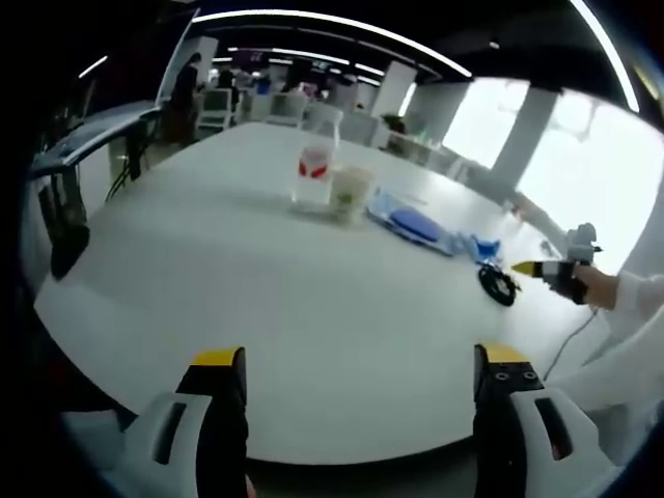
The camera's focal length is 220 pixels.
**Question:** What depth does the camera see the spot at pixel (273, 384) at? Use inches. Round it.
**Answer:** Estimated at 6 inches.

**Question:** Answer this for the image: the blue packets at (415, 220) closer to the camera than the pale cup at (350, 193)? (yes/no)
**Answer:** No.

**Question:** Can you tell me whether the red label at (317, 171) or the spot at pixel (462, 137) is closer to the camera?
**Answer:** The red label at (317, 171), I think.

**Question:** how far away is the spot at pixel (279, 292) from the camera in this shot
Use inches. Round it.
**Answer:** The depth is 9 inches.

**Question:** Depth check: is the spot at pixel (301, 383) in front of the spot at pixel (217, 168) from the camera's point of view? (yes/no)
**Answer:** Yes.

